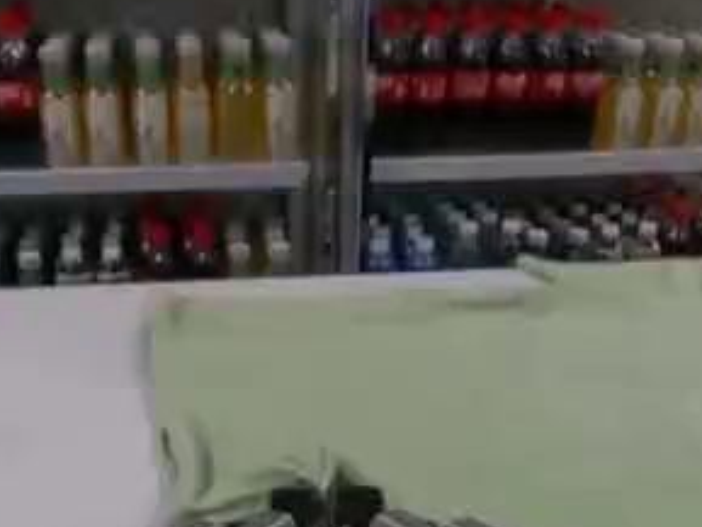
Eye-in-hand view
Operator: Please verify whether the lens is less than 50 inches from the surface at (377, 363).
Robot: Yes.
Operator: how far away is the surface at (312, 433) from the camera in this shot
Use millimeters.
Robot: 452
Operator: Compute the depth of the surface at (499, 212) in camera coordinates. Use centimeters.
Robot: 165.2
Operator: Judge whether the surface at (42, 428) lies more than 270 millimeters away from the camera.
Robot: Yes.
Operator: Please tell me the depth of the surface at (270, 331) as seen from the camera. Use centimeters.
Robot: 57.6
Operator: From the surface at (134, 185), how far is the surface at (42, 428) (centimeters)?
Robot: 89.2
